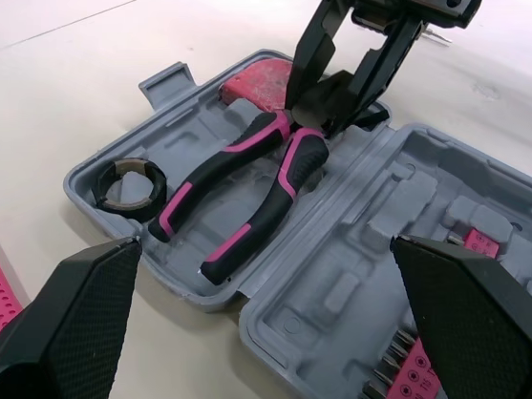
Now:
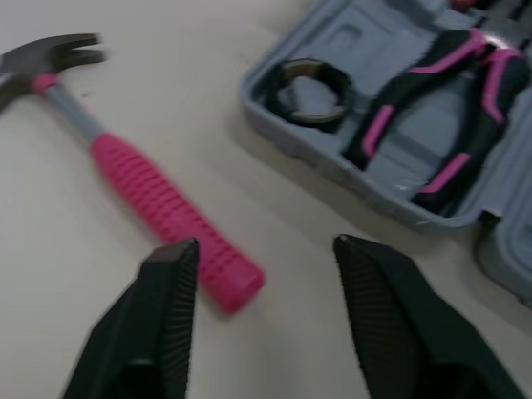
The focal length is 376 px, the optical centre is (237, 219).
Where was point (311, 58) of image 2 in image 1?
[142, 158]
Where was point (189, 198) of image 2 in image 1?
[9, 266]
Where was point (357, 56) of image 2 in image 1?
[184, 157]
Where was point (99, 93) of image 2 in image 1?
out of view
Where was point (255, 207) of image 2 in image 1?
hidden
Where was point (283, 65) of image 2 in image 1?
[115, 161]
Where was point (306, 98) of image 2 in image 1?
[127, 190]
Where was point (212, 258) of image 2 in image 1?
out of view
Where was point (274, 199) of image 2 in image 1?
hidden
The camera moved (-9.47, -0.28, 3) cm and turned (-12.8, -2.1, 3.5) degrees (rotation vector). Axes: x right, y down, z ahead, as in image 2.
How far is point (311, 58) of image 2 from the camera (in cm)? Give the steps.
Match in image 1: (142, 158)
Lens distortion: small
With the camera's turn undone = (142, 158) rotated by (12.8, 2.1, -3.5) degrees = (145, 74)
Shift in x = 145 − 311 = -166 px
Pixels from centre = 145 − 237 = -92 px
Depth = (focal length × move right − pixels from centre × move ahead) ÷ shift = (376 × (-9.47) − (-92) × 3) ÷ (-166) = (-3560.72 − (-276)) ÷ (-166) = -3284.72 ÷ (-166) = 19.8 cm
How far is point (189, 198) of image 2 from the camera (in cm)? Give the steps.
Match in image 1: (9, 266)
Lens distortion: small
With the camera's turn undone = (9, 266) rotated by (12.8, 2.1, -3.5) degrees = (30, 195)
Shift in x = 30 − 189 = -159 px
Pixels from centre = 30 − 237 = -207 px
Depth = (focal length × move right − pixels from centre × move ahead) ÷ shift = (376 × (-9.47) − (-207) × 3) ÷ (-159) = (-3560.72 − (-621)) ÷ (-159) = -2939.72 ÷ (-159) = 18.5 cm
